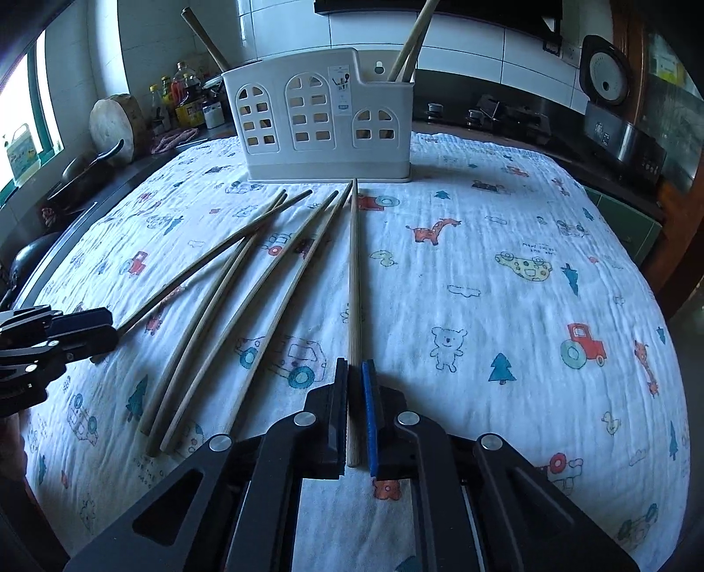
What's the range from the camera to point (561,379), in millimetres? Format: JSON -> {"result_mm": 116}
Point (309,401) — depth, in millimetres? Format: JSON -> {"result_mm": 92}
the depth at point (466,224), in millimetres? Format: JSON -> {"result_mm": 208}
